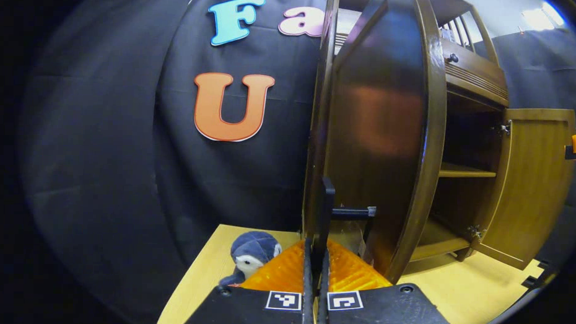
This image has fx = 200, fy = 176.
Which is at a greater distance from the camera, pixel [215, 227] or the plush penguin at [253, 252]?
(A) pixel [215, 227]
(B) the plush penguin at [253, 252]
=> A
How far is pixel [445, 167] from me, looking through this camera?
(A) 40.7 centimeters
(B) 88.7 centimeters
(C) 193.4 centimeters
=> A
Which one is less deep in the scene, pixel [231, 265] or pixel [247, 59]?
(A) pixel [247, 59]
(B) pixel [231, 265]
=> B
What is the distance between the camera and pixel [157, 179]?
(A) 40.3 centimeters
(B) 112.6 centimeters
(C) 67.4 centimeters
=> C
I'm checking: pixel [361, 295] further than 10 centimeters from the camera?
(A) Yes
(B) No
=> B
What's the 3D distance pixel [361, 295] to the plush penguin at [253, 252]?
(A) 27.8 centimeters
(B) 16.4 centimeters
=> A
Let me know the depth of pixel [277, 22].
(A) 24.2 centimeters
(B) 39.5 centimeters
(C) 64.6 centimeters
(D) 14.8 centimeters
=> C
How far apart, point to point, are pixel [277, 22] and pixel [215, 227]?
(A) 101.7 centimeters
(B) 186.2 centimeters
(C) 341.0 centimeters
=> A
